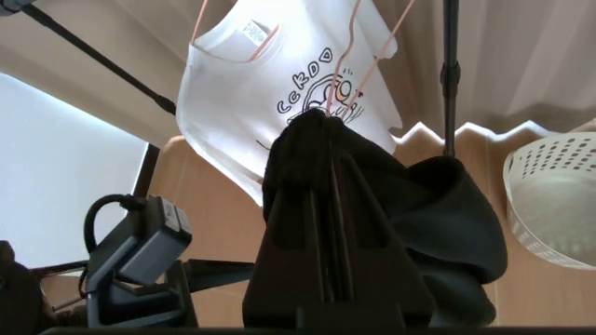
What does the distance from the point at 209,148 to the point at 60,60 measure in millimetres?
979

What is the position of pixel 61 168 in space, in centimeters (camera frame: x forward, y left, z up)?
(148.2, 116.1, -1.0)

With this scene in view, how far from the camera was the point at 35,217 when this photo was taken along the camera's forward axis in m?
1.434

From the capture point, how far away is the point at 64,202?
153.0 centimetres

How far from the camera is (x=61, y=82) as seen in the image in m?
1.303

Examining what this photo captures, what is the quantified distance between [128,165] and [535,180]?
6.549 feet

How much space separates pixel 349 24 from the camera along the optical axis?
2.053ft

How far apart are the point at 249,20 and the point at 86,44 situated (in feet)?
1.349

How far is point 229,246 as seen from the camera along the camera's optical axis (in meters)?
1.597

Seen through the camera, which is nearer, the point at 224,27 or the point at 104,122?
the point at 224,27

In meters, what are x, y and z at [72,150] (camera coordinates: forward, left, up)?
(1.502, 1.124, 0.083)

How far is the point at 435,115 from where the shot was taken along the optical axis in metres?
1.175

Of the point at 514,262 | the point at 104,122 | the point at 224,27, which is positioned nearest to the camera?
the point at 224,27

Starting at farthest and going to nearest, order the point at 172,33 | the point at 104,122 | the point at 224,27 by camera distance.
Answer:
the point at 104,122 > the point at 172,33 > the point at 224,27

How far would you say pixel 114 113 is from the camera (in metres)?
1.556

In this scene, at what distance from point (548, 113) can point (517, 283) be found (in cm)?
61.3

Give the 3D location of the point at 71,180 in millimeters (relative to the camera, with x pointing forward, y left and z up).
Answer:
(1536, 1154, -67)

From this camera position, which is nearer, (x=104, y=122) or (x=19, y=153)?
(x=19, y=153)

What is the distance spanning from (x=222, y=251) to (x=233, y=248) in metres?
0.071

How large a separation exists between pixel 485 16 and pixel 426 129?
0.654 m

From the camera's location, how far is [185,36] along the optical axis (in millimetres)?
902

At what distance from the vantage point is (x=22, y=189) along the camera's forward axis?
1362mm

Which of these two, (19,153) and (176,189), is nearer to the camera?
(19,153)
